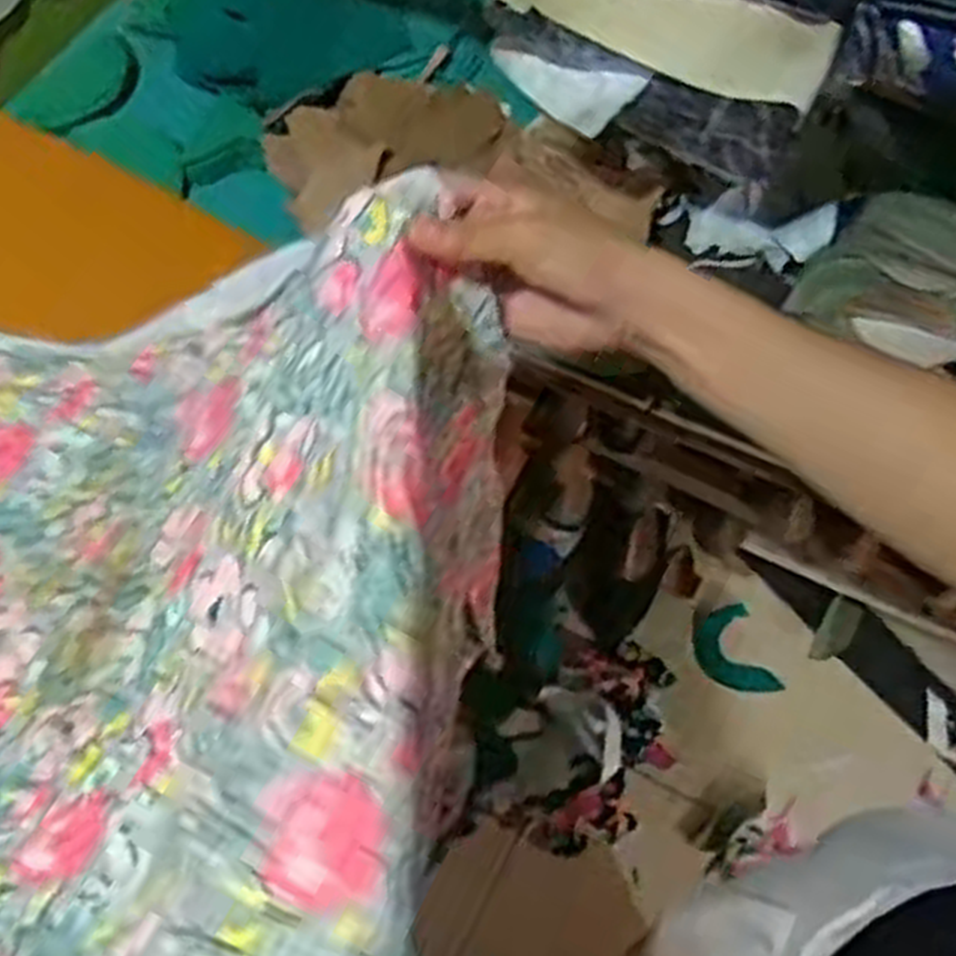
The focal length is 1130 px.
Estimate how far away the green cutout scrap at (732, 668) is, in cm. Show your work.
Endpoints: (716, 608), (759, 694)
True span ≈ 11.3 cm
Span in pixels = √((759 - 716)² + (694 - 608)²) = 96 px
Depth = focal length × true span / span in pixels = 1130 × 11.3 / 96 = 133.0 cm
